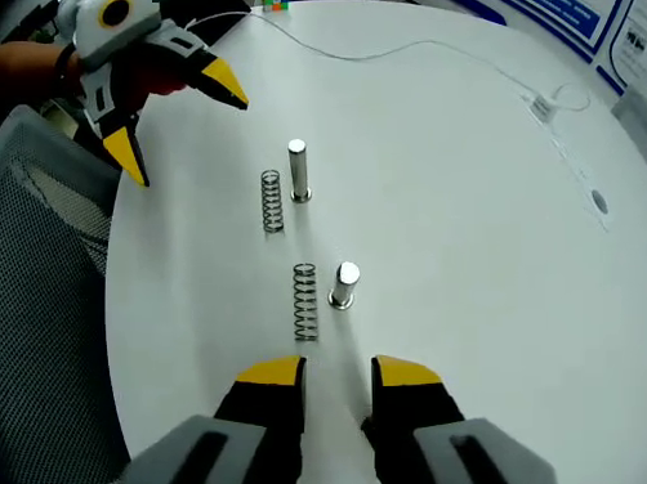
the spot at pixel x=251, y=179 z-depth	0.23 meters.
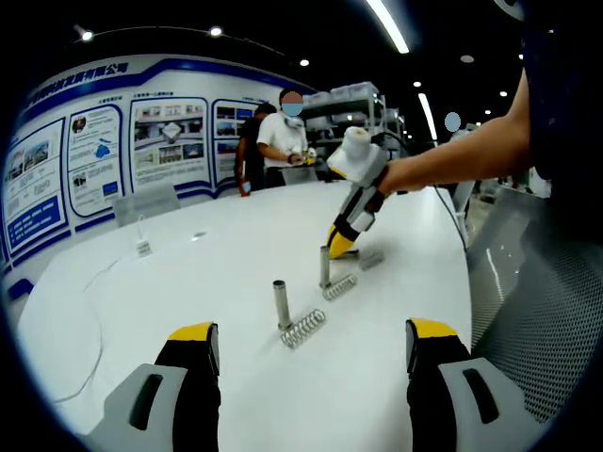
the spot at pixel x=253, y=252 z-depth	0.38 meters.
